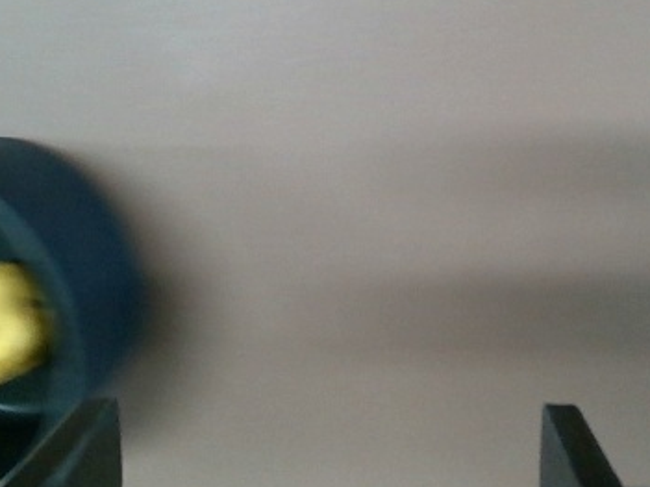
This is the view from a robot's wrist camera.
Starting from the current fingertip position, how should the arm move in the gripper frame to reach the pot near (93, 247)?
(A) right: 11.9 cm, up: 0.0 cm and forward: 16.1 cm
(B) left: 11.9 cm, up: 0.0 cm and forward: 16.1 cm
B

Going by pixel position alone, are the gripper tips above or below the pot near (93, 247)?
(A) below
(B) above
A

